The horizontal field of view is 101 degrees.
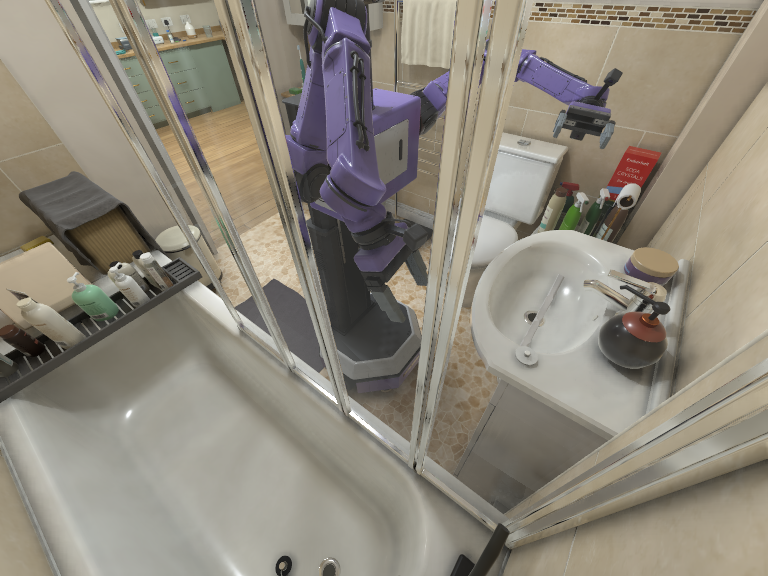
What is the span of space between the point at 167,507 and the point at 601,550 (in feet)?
4.345

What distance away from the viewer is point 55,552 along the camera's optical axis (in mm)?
716

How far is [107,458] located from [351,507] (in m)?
0.871

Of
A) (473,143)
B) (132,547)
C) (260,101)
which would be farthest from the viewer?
(132,547)

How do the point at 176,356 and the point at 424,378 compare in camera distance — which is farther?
the point at 176,356

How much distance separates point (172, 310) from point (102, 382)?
0.375 meters

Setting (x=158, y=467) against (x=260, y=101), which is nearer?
(x=260, y=101)

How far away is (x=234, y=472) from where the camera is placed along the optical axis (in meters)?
1.191

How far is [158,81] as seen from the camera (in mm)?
428

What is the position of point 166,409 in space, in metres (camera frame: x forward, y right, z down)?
(1.366, -0.937, 0.523)

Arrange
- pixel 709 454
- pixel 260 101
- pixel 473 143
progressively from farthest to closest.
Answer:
pixel 260 101 → pixel 709 454 → pixel 473 143

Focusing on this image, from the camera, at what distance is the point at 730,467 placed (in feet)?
0.782

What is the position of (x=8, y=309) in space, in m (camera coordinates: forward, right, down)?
(1.057, -1.251, 0.072)

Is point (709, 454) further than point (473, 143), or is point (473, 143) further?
point (709, 454)

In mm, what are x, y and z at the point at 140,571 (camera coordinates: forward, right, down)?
(785, -602, 701)

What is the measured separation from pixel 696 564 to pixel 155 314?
5.639 feet

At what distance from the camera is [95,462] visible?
3.386ft

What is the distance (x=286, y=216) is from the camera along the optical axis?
435mm

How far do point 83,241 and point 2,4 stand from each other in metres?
0.919

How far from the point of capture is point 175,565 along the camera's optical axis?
35.76 inches

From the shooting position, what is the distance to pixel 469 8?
0.170 m

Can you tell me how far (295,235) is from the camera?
44.6cm

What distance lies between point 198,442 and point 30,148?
1.475 meters
